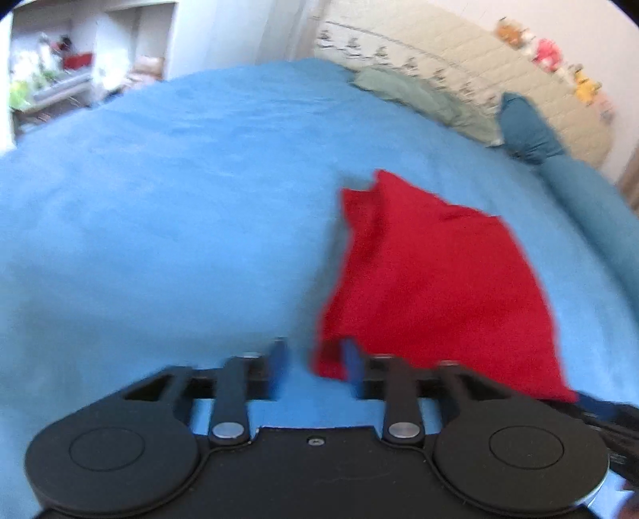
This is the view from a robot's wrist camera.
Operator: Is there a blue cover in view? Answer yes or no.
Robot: yes
